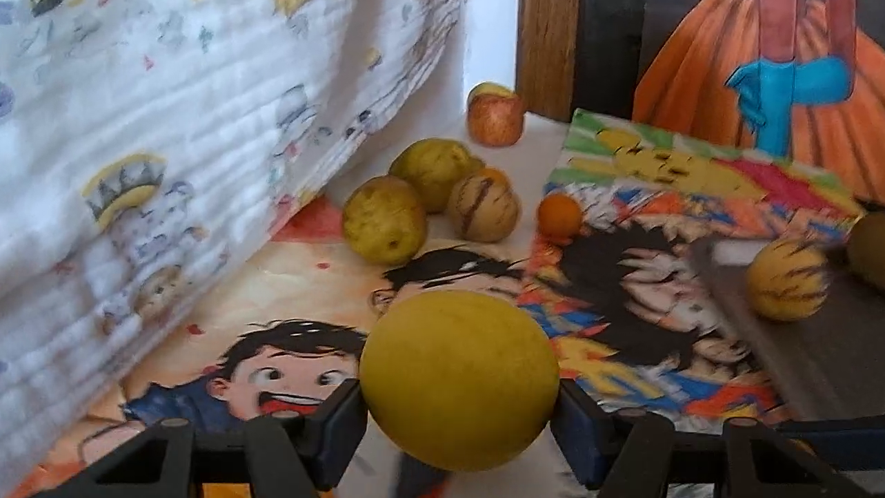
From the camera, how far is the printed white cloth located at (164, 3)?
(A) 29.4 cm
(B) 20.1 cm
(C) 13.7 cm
C
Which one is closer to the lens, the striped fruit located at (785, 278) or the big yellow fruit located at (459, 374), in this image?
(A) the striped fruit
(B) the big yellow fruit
B
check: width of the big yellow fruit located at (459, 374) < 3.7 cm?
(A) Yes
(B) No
B
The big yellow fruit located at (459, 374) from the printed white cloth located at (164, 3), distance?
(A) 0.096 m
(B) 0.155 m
B
